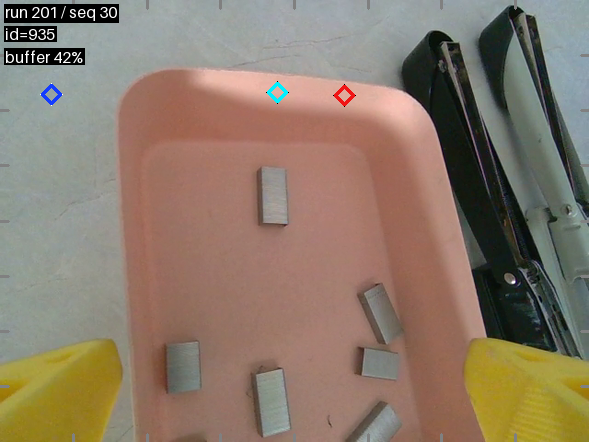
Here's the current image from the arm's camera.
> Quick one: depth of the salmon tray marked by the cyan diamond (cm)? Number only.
14.2
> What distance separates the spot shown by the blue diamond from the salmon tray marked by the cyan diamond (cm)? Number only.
9.2
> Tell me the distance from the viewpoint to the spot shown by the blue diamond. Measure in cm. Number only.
14.5
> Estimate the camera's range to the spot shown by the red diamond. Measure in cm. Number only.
15.3
